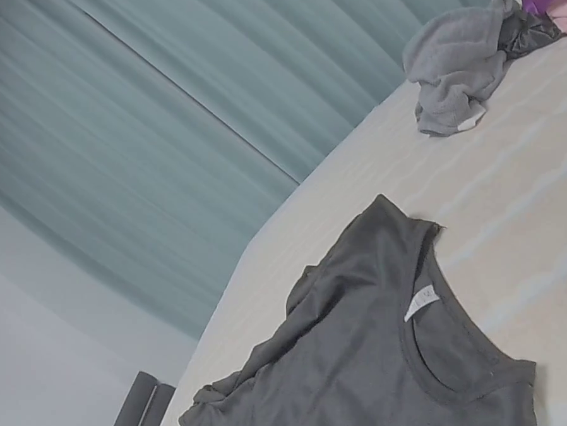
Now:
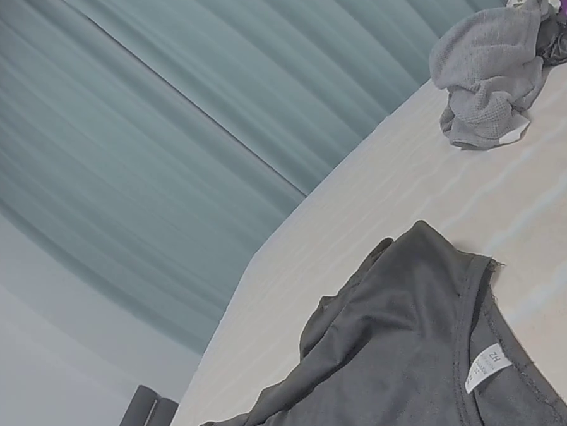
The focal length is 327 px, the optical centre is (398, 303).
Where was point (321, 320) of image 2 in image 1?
[304, 285]
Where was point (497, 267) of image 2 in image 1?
[439, 229]
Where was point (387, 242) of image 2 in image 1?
[358, 216]
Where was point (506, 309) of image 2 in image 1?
[441, 259]
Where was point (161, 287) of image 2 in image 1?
[160, 275]
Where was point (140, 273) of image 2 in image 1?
[139, 261]
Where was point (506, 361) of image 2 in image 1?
[435, 297]
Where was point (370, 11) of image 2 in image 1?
[360, 4]
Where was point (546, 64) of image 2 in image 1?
[508, 57]
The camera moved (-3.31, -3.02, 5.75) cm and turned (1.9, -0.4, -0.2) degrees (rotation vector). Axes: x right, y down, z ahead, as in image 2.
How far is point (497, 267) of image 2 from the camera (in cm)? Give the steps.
Match in image 1: (439, 229)
Lens distortion: small
With the camera's turn undone = (439, 229) rotated by (-1.9, 0.4, 0.2) degrees = (441, 240)
Parallax in x = 441 - 497 = -56 px
Pixels from centre = 441 - 398 = 43 px
Depth = (focal length × move right - pixels from centre × move ahead) / parallax = (327 × (-3.31) - 43 × 5.75) / (-56) = (-1082.37 - 247.25) / (-56) = -1329.62 / (-56) = 23.7 cm
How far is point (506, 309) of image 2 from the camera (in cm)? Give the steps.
Match in image 1: (441, 259)
Lens distortion: small
With the camera's turn undone = (441, 259) rotated by (-1.9, 0.4, 0.2) degrees = (443, 270)
Parallax in x = 443 - 506 = -63 px
Pixels from centre = 443 - 398 = 45 px
Depth = (focal length × move right - pixels from centre × move ahead) / parallax = (327 × (-3.31) - 45 × 5.75) / (-63) = (-1082.37 - 258.75) / (-63) = -1341.12 / (-63) = 21.3 cm
